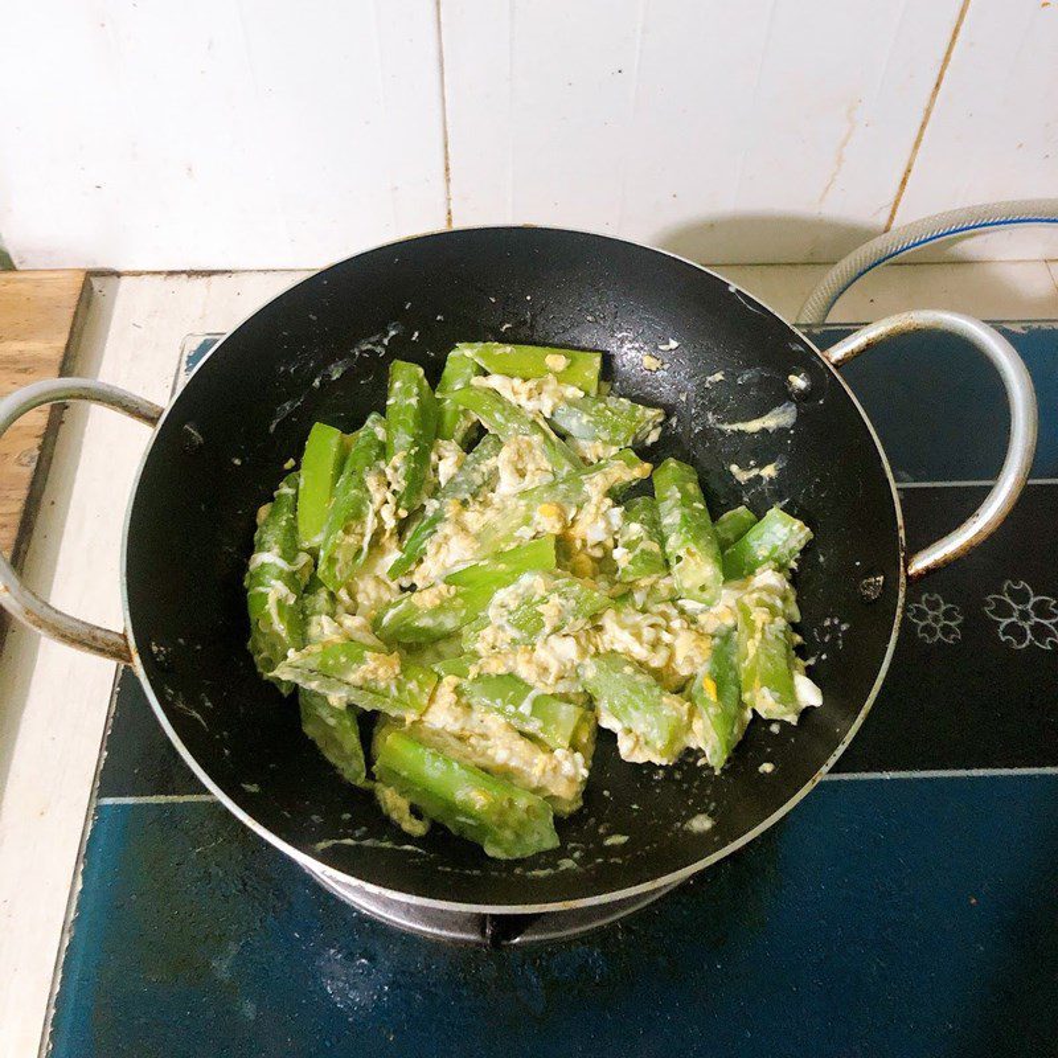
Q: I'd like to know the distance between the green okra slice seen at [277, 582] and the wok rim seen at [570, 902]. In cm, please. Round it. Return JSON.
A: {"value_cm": 17}
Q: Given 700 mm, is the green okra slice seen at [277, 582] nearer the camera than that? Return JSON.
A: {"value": true}
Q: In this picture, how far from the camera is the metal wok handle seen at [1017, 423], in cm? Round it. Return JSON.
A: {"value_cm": 44}
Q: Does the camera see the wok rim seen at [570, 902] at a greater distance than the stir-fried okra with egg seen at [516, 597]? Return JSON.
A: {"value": false}
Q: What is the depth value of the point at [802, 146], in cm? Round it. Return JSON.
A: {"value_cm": 60}
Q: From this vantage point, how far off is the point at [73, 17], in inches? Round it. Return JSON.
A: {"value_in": 21}
